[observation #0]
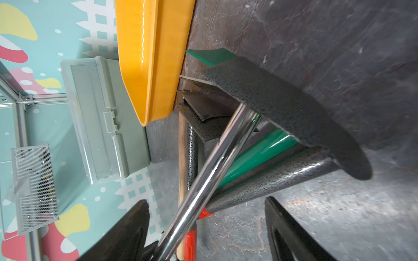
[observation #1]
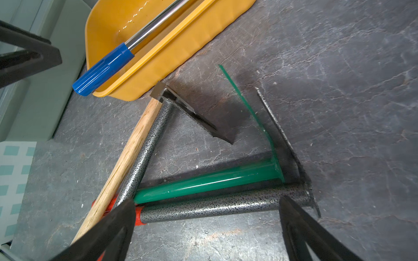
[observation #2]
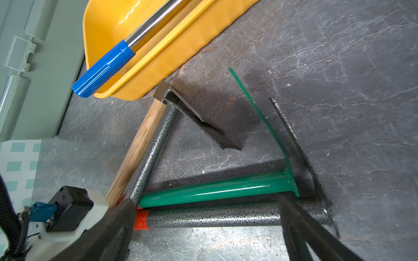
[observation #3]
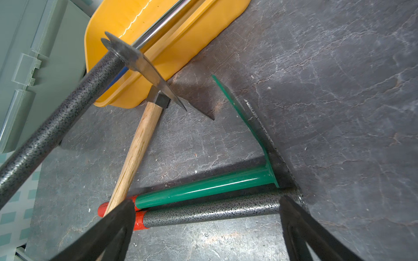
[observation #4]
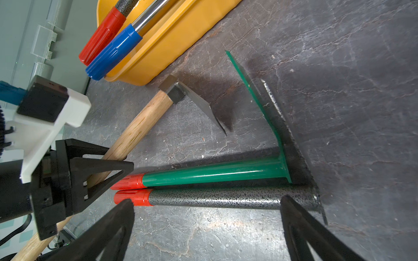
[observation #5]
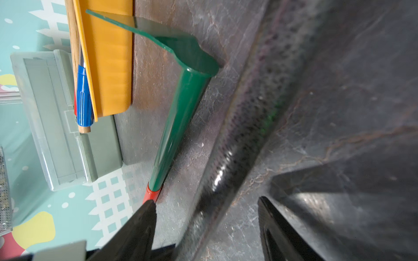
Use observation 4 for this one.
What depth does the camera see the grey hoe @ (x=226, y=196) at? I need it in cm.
17.4

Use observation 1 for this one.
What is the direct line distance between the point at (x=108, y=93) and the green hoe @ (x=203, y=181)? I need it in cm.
21.1

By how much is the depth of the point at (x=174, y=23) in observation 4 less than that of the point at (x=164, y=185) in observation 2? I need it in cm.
5.5

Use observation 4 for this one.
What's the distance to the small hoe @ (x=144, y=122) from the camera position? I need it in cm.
21.9

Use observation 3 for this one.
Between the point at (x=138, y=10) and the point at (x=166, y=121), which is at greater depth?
point at (x=138, y=10)

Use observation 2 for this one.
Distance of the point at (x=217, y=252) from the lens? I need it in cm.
20.0

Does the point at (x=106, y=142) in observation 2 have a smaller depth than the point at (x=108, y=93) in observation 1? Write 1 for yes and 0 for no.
0

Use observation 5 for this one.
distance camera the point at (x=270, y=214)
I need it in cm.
7.9

